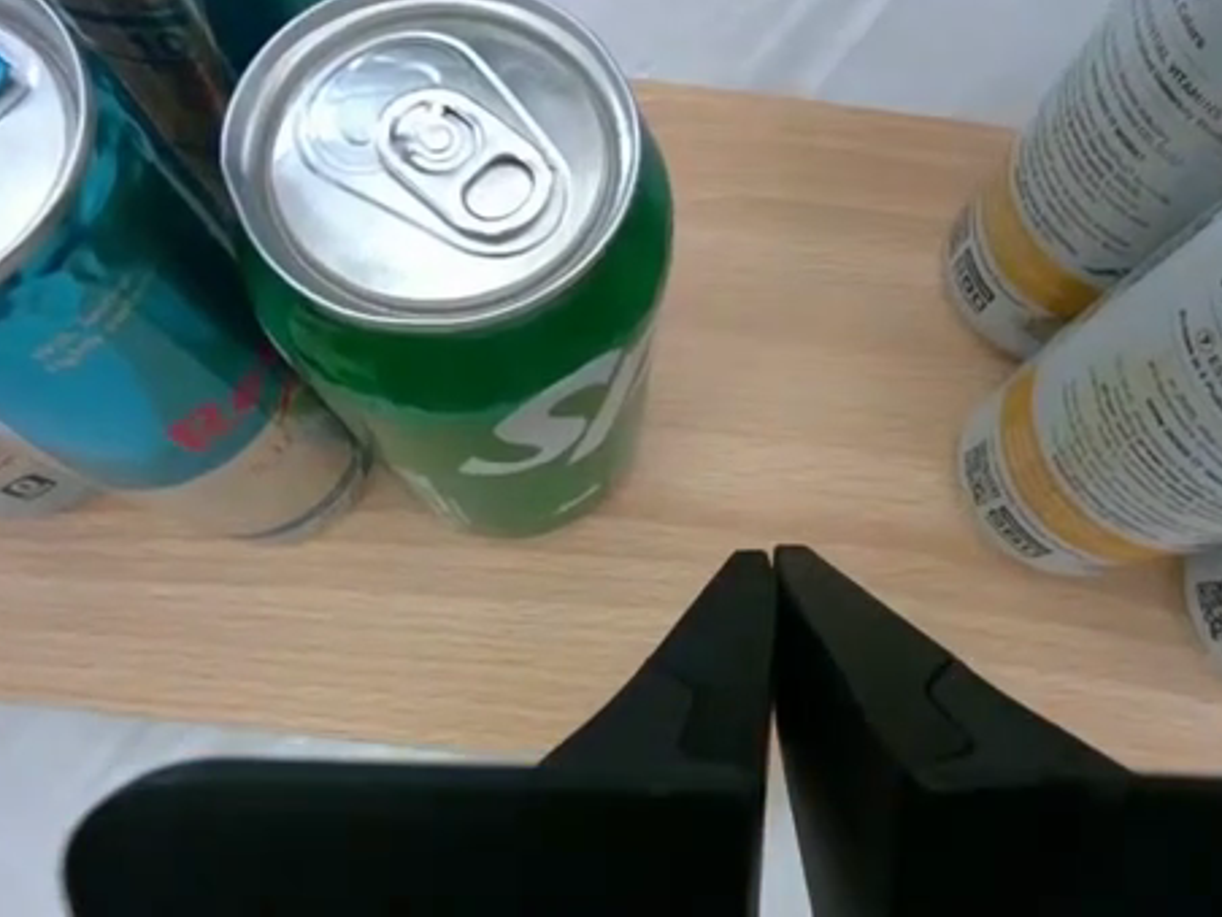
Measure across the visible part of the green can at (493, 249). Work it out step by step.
Real span ~ 5.9 cm
Endpoints: (255, 301), (670, 212)
Span in pixels = sqrt((670 - 255)**2 + (301 - 212)**2) = 424 px
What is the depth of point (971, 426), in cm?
22.9
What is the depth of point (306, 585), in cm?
21.6
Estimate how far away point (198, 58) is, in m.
0.14
